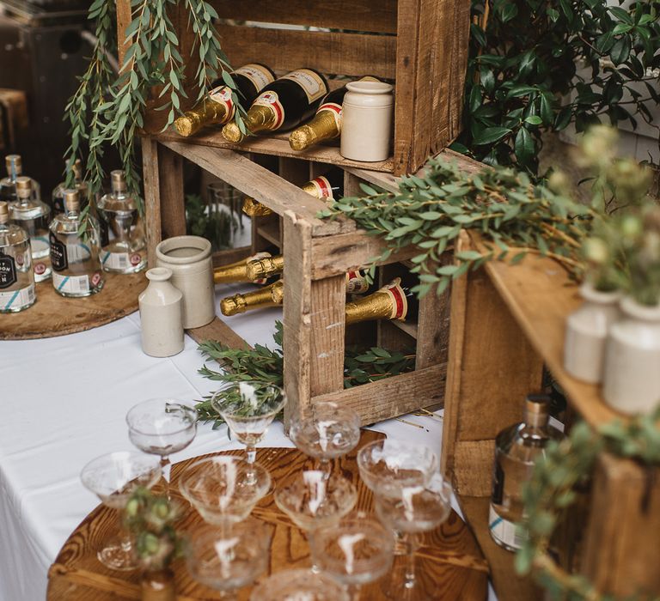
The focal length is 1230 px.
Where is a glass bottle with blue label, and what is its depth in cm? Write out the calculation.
Position in the image: (75, 251)
Edge pixels: (70, 190), (79, 295)
Size in the image = √((79 − 70)² + (295 − 190)²) = 105 px
Real size ≈ 18.9 cm
Distance = focal length × real size / size in the image = 1230 × 18.9 / 105 = 221.4 cm
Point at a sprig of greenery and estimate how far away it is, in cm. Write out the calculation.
Position in the image: (274, 369)
Edge pixels: (202, 374), (413, 359)
Size in the image = √((413 − 202)² + (374 − 359)²) = 212 px
Real size ≈ 33.1 cm
Distance = focal length × real size / size in the image = 1230 × 33.1 / 212 = 192.0 cm
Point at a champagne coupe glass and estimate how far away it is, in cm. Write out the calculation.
Position in the image: (117, 495)
Edge pixels: (116, 569), (122, 452)
Size in the image = √((122 − 116)² + (569 − 452)²) = 117 px
Real size ≈ 15.1 cm
Distance = focal length × real size / size in the image = 1230 × 15.1 / 117 = 158.7 cm
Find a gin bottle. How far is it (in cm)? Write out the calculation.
Position in the image: (517, 469)
Edge pixels: (498, 544), (538, 395)
Size in the image = √((538 − 498)² + (544 − 395)²) = 154 px
Real size ≈ 19.4 cm
Distance = focal length × real size / size in the image = 1230 × 19.4 / 154 = 154.9 cm
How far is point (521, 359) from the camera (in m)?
1.617
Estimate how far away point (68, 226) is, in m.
2.150
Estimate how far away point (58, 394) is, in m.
1.909
